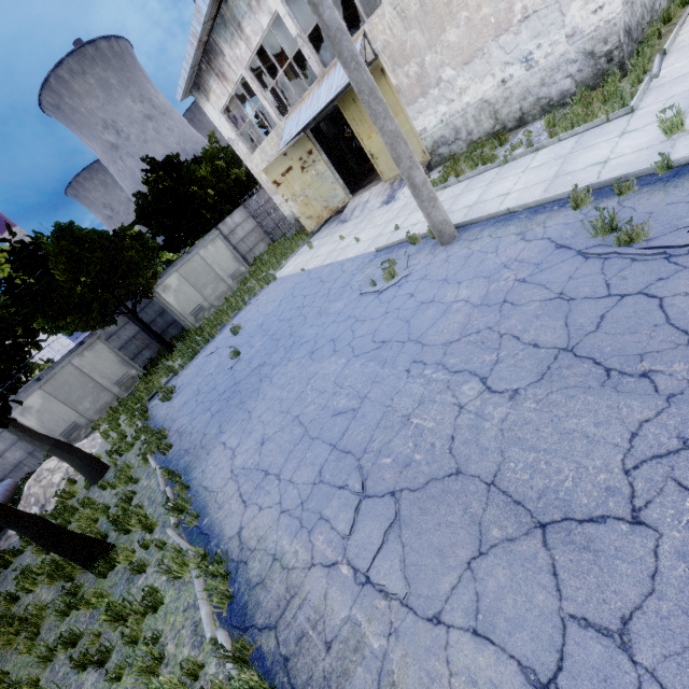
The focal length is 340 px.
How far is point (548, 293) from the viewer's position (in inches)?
202

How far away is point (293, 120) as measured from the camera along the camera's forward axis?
1593 cm

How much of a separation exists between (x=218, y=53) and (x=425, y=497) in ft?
70.2

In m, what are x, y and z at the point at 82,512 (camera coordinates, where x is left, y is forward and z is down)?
(7.23, 9.50, 4.65)

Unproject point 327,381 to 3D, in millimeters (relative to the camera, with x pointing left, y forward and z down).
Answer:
(349, 7195, 776)

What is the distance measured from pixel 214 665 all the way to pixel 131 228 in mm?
32940

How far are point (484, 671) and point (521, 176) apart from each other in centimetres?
962

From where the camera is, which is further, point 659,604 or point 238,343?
point 238,343

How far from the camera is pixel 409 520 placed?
3.89 meters

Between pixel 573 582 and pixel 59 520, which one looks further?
pixel 59 520

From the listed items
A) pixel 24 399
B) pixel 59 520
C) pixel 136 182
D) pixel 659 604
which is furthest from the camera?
pixel 136 182

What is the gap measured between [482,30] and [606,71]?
3.67 m

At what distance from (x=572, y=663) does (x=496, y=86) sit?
45.4 ft

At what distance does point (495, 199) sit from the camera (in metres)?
8.57

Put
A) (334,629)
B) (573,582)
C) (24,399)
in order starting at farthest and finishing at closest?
1. (24,399)
2. (334,629)
3. (573,582)

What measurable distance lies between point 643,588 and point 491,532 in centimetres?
111

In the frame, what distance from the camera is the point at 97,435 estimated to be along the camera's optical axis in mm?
16141

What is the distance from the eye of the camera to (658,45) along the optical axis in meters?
9.29

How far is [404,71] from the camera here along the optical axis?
12234 millimetres

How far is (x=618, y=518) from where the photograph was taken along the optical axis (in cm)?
281

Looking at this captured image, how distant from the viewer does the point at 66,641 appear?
605cm

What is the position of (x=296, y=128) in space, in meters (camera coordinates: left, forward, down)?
(2.13, 15.33, -9.60)

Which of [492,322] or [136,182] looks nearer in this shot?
[492,322]
